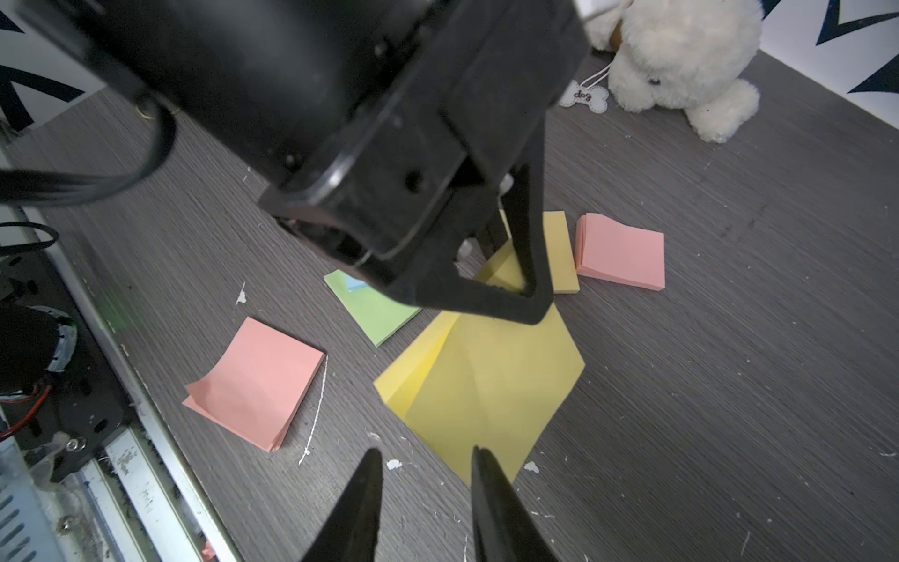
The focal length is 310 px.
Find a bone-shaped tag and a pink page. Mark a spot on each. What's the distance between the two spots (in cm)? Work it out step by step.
Bone-shaped tag: at (591, 96), depth ~ 34.7 cm
Pink page: at (251, 393), depth ~ 25.0 cm
Difference across the image ~ 42.0 cm
Depth difference = 34.7 - 25.0 = 9.7 cm
Distance = sqrt(difference across the image**2 + depth difference**2) = sqrt(42.0**2 + 9.7**2) = 43.1 cm
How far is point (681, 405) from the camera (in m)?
0.250
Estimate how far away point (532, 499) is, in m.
0.232
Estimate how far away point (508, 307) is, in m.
0.111
